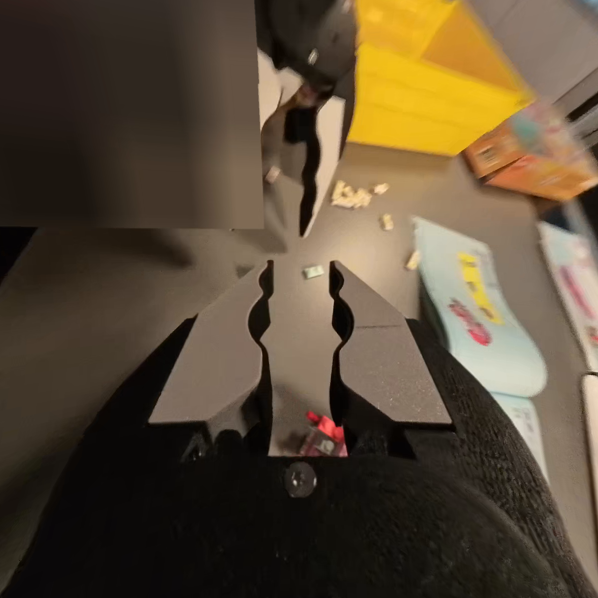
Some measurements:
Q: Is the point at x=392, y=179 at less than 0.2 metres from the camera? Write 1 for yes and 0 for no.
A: 0
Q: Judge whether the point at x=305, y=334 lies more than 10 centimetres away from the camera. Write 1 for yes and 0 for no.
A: 1
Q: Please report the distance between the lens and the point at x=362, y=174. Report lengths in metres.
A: 0.316 metres
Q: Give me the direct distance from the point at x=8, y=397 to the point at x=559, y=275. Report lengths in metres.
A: 0.597 metres
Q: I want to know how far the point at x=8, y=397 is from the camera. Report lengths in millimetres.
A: 143 millimetres
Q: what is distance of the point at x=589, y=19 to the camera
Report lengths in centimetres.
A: 206.0 centimetres
